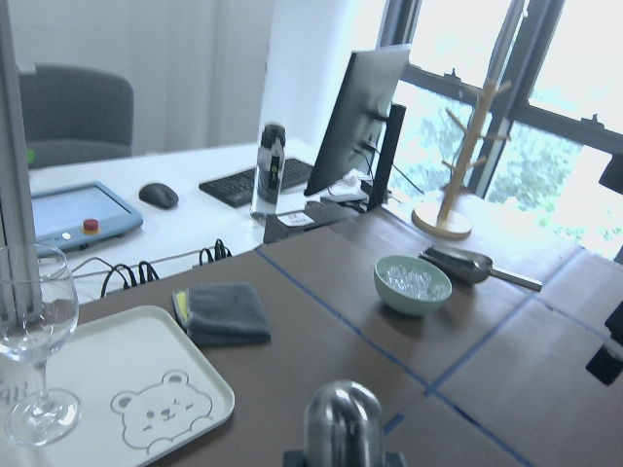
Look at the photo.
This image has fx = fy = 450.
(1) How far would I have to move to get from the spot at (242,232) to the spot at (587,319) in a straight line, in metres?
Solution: Roughly 0.767 m
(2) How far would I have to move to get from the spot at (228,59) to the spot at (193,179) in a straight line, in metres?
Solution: Roughly 1.319 m
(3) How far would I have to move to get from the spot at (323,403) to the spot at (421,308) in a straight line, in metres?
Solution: Roughly 0.612 m
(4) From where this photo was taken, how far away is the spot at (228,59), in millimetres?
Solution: Roughly 2397 mm
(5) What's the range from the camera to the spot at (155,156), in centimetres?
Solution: Roughly 142.6 cm
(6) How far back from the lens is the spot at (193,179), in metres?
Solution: Roughly 1.328 m
